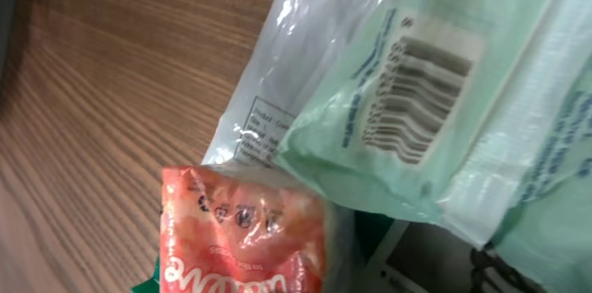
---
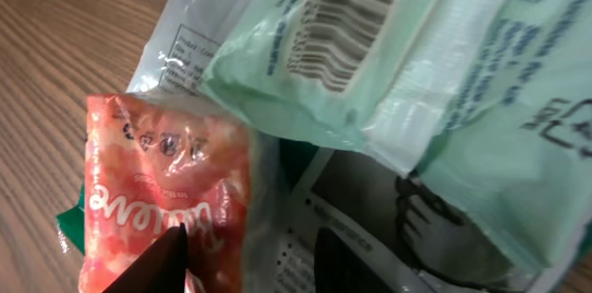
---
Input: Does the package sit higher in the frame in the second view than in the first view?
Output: Yes
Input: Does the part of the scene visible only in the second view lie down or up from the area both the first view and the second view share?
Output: Down
